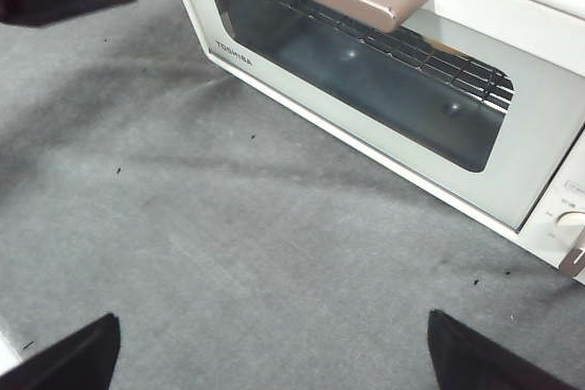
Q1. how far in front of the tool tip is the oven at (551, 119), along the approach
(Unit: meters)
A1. 0.116

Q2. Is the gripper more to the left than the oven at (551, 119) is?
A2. Yes.

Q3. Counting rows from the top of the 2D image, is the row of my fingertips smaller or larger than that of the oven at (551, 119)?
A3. Larger.

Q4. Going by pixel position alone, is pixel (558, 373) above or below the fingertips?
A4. Below.

